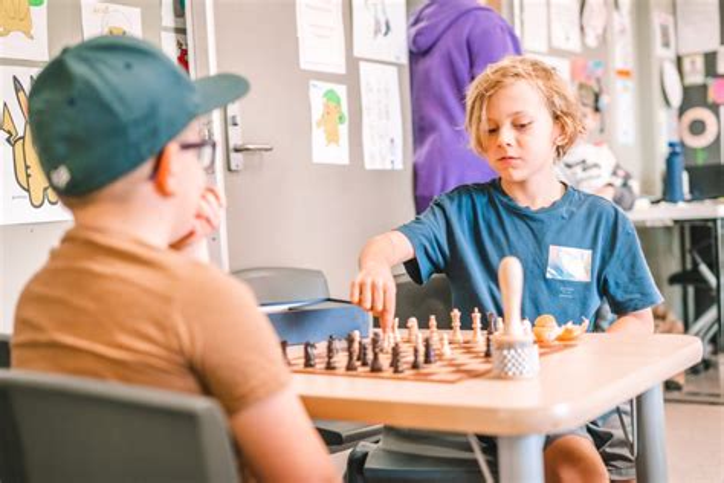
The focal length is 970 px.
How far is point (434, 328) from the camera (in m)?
1.607
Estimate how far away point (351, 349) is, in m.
1.403
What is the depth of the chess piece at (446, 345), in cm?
148.7
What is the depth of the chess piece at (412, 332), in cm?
165.6
